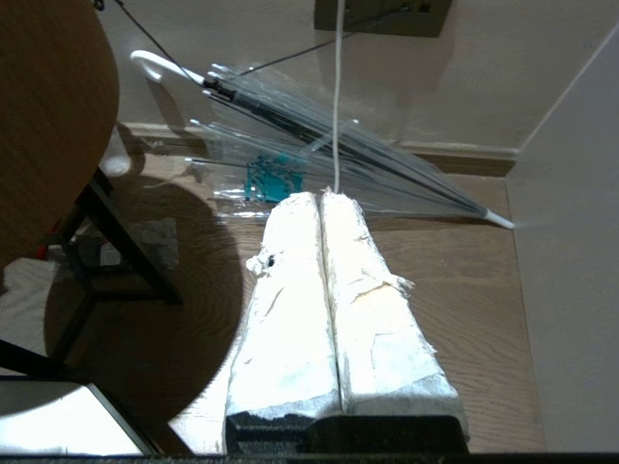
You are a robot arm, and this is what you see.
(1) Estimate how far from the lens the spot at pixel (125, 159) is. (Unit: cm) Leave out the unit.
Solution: 83.5
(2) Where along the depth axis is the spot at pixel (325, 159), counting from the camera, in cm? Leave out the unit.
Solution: 72.1
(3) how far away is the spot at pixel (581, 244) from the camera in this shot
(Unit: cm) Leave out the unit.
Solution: 60.0
